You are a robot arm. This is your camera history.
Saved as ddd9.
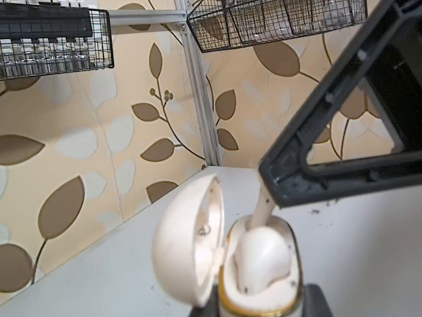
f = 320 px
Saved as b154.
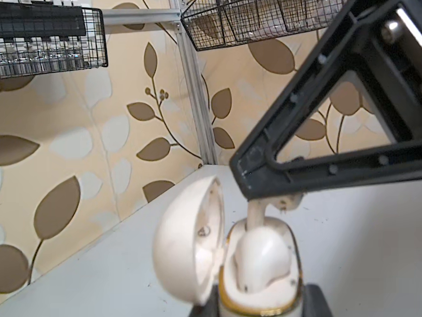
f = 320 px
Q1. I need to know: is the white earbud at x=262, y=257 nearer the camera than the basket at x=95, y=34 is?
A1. yes

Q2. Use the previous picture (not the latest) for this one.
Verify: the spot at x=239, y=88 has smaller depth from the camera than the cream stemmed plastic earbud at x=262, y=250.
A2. no

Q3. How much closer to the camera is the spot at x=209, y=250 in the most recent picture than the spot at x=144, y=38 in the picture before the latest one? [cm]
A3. 71.2 cm

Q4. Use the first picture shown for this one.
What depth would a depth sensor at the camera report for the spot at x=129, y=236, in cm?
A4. 69.3 cm

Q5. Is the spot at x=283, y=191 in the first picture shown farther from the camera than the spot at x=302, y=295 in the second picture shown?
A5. yes

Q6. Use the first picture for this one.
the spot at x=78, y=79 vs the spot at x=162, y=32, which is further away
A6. the spot at x=162, y=32

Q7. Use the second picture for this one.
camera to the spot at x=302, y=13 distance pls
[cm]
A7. 62.3 cm

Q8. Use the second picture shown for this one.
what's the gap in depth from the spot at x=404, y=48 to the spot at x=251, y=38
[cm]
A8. 61.9 cm

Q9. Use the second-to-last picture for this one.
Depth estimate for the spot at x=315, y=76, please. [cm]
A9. 73.7 cm

